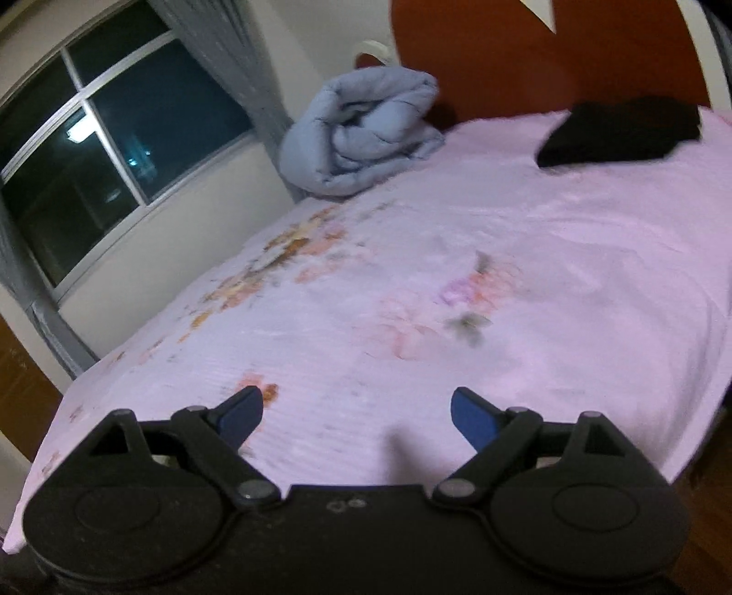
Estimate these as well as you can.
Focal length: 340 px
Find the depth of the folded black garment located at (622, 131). Looking through the camera, the folded black garment located at (622, 131) is about 0.380 m away.
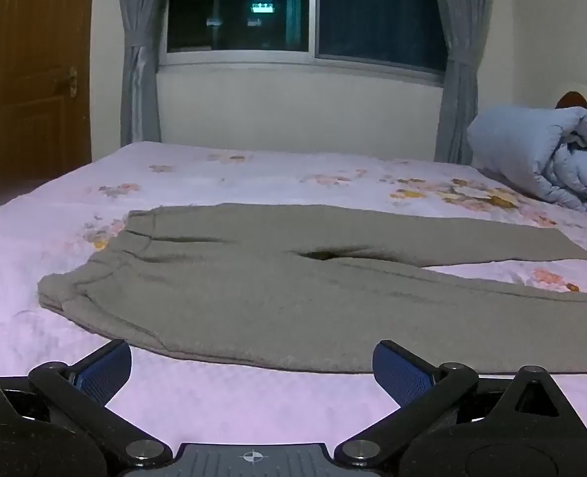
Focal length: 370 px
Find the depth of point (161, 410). Looking through the camera, point (161, 410) is about 0.165 m away.
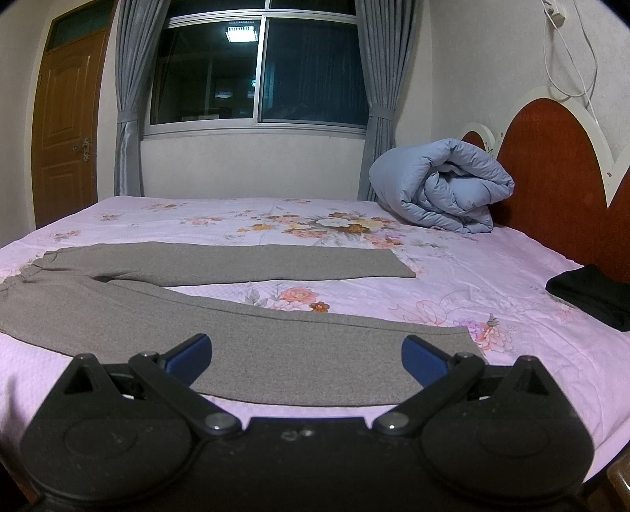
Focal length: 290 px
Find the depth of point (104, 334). Looking through the camera, point (104, 334) is about 0.306 m away.
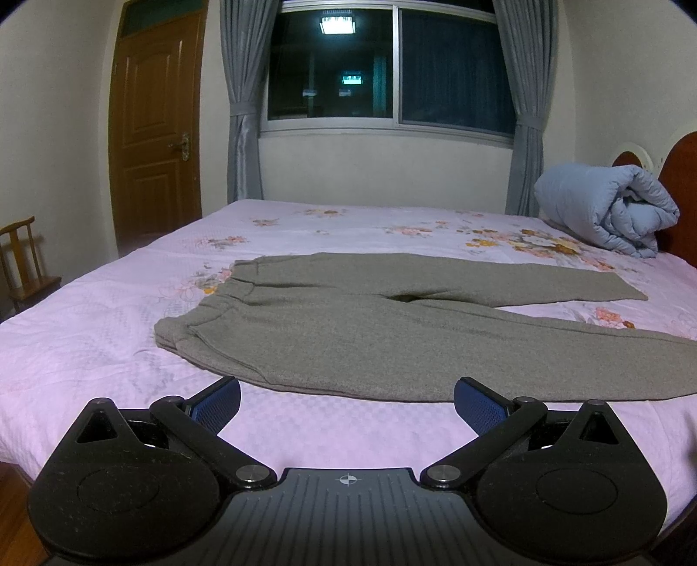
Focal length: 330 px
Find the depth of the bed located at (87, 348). Looking through the camera, the bed located at (87, 348) is about 0.251 m away.
